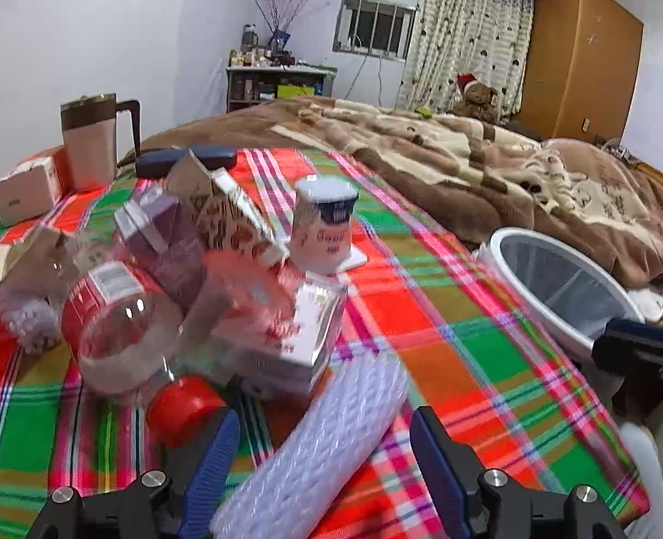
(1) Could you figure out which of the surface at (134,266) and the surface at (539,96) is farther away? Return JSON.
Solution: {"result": "surface at (539,96)"}
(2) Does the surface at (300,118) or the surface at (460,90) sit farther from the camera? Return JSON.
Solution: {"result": "surface at (460,90)"}
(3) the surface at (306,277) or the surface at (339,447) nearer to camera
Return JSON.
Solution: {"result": "surface at (339,447)"}
